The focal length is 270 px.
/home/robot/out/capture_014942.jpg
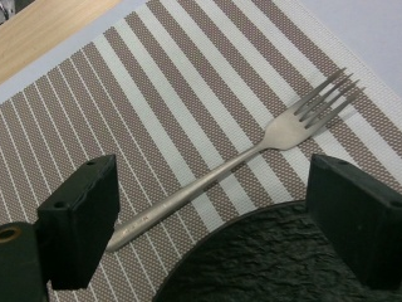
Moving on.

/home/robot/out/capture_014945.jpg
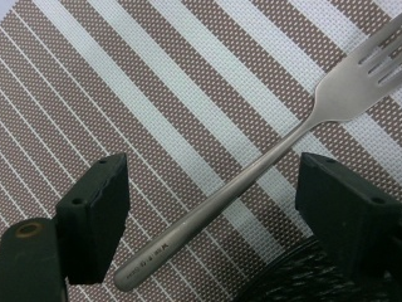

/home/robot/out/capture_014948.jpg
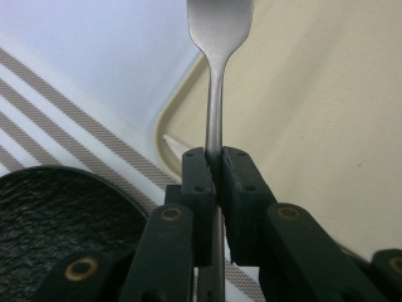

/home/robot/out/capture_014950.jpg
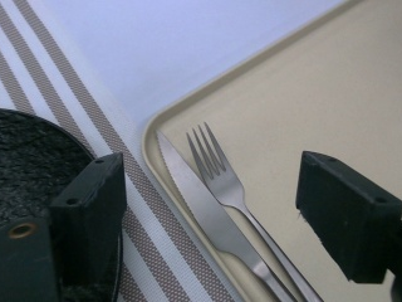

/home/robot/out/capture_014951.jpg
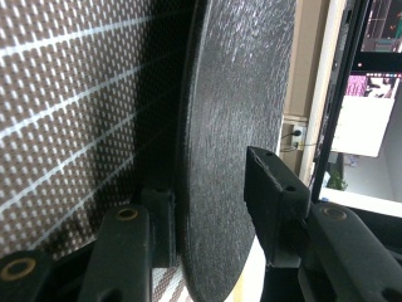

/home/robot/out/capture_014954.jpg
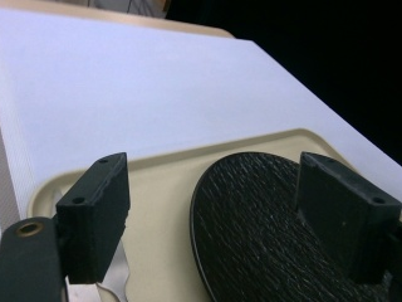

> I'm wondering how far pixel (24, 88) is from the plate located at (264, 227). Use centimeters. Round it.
26 centimetres.
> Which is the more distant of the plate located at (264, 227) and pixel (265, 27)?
Pixel (265, 27).
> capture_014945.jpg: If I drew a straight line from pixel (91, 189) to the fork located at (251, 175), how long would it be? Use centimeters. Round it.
8 centimetres.
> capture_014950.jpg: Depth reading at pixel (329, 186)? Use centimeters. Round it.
9 centimetres.
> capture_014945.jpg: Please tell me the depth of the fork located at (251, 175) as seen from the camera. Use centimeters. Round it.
13 centimetres.
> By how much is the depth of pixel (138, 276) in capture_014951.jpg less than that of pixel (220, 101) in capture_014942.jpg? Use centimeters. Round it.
15 centimetres.
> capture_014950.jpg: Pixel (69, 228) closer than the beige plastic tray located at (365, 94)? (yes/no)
Yes.
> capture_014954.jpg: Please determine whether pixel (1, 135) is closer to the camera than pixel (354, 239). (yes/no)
No.
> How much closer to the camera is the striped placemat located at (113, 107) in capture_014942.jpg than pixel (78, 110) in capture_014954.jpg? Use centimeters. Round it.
6 centimetres.
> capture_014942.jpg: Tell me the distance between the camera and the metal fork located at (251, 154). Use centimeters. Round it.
18 centimetres.
